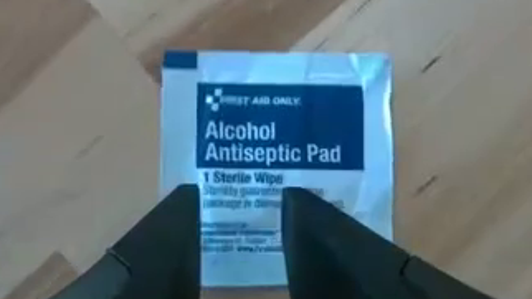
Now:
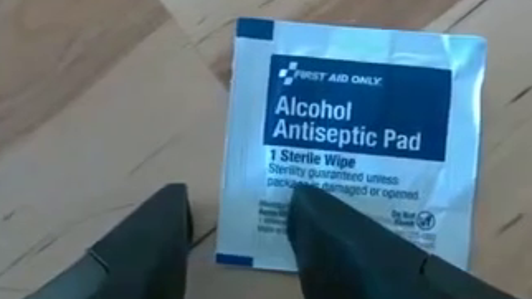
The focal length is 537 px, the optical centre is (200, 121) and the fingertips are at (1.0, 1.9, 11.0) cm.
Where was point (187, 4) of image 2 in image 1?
out of view
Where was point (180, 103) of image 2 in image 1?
[112, 98]
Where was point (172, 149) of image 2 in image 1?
[105, 144]
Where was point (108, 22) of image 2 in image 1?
[36, 22]
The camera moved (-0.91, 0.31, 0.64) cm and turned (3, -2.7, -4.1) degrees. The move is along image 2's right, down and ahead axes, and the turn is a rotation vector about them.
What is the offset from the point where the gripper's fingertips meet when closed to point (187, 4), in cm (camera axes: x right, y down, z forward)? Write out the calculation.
In image 1: out of view, so can't triangulate
Estimated depth: about 11.0 cm
Right of the camera = (x - centre x) * depth / focal length = (187 - 200) * 11.0 / 537 = -0.3 cm
Down from the camera = (y - centre y) * depth / focal length = (4 - 121) * 11.0 / 537 = -2.4 cm
Offset = (right, down, depth) - fingertips = (-0.3, -2.4, 11.0) - (1.0, 1.9, 11.0) = (-1.3, -4.3, 0.0) cm
Is that point where the fingertips would close? no
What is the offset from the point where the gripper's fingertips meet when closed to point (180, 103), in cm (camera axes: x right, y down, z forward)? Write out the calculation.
In image 1: (112, 98)
Lens distortion: small
Corrected for the turn = (112, 98) rotated by (-3, 2.7, 4.1) degrees = (139, 121)
Disparity in x = 139 - 180 = -41 px
Pixels from centre = 139 - 200 = -61 px
Depth = (focal length * move right - pixels from centre * move ahead) / disparity = (537 * (-0.91) - (-61) * 0.64) / (-41) = (-488.67 - (-39.04)) / (-41) = -449.63 / (-41) = 11.0 cm
Right of the camera = (x - centre x) * depth / focal length = (180 - 200) * 11.0 / 537 = -0.4 cm
Down from the camera = (y - centre y) * depth / focal length = (103 - 121) * 11.0 / 537 = -0.4 cm
Offset = (right, down, depth) - fingertips = (-0.4, -0.4, 11.0) - (1.0, 1.9, 11.0) = (-1.4, -2.3, 0.0) cm
Is that point where the fingertips would close? no
